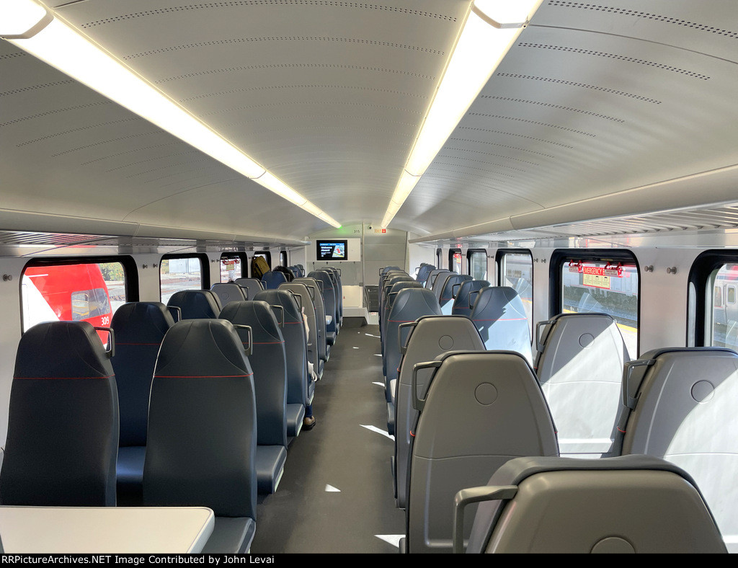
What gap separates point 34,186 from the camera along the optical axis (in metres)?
3.22

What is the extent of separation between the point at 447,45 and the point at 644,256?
339 cm

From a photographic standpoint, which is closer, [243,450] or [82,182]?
[243,450]

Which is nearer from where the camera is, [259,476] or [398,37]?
[398,37]

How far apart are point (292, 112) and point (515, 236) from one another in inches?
145

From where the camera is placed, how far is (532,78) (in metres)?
2.36

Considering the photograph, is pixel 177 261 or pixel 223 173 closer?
pixel 223 173

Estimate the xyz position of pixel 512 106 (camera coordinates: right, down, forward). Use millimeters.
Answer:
(786, -976, 2805)

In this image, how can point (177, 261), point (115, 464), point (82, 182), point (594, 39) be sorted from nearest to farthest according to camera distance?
point (594, 39)
point (115, 464)
point (82, 182)
point (177, 261)

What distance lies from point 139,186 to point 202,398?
2.15m

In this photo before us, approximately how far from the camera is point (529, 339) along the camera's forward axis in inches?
214

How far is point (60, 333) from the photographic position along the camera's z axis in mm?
2924

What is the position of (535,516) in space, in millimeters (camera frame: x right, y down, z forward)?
(322, 449, 986)

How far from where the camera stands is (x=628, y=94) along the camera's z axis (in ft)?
7.23

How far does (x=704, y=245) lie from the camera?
3488 millimetres

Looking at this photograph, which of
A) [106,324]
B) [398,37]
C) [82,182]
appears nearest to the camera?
[398,37]

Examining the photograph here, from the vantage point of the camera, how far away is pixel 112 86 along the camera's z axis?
2.29 m

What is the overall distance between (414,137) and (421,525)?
9.27 feet

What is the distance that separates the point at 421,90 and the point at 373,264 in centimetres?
1628

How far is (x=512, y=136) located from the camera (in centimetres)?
337

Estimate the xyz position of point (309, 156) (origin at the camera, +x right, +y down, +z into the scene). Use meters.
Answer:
(-0.58, -1.24, 4.96)

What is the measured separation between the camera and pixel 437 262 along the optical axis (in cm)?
1942

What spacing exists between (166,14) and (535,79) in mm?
1596
